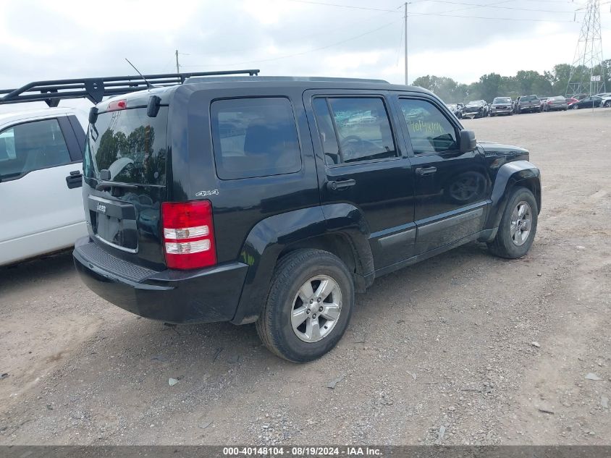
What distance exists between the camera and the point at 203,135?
9.53 ft

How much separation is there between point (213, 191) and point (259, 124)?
61cm

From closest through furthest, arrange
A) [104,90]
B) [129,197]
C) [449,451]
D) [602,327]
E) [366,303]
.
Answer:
[449,451] → [129,197] → [602,327] → [366,303] → [104,90]

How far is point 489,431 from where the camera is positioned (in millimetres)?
2691

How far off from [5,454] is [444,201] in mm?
3744

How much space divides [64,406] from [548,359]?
130 inches

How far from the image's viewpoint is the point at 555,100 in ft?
139

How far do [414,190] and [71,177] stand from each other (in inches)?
149

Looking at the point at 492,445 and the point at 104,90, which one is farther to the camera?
the point at 104,90

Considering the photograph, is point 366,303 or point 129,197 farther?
point 366,303

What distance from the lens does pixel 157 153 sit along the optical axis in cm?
294

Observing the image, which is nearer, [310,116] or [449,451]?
[449,451]

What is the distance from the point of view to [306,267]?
10.8ft

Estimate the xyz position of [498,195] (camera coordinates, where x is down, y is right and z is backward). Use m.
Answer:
(-0.34, 1.99, -4.97)

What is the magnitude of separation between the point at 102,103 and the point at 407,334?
2995 millimetres

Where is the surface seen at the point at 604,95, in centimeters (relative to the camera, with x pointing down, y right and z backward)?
(-1284, 2878, -4642)

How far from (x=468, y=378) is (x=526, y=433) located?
1.85 ft

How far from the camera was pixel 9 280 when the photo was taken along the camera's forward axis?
18.6 feet

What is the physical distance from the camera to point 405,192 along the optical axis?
13.1 ft

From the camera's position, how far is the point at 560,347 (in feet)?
11.4

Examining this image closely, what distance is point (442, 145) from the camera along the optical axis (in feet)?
14.6

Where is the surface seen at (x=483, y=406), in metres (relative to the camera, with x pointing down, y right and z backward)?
(1.07, 1.08, -2.90)

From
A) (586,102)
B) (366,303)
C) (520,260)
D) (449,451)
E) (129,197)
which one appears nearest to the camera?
(449,451)
